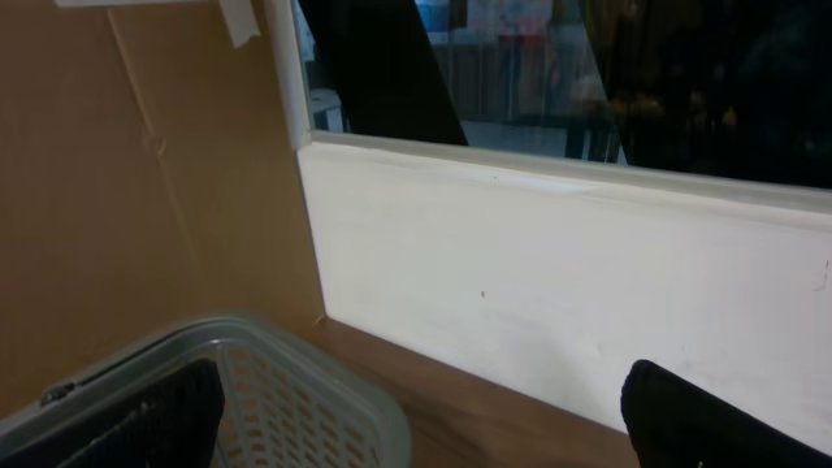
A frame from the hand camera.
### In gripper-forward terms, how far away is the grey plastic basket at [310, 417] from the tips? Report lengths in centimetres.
22

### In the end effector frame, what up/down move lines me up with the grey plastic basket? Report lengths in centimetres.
down 27

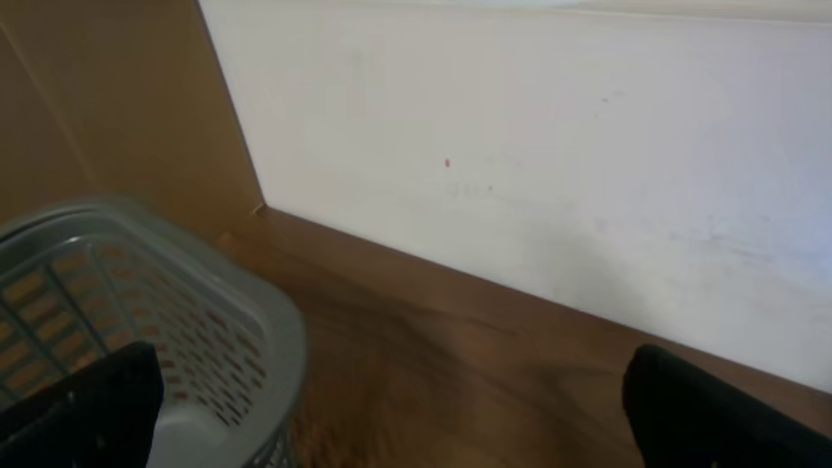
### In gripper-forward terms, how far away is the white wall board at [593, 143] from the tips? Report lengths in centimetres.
37

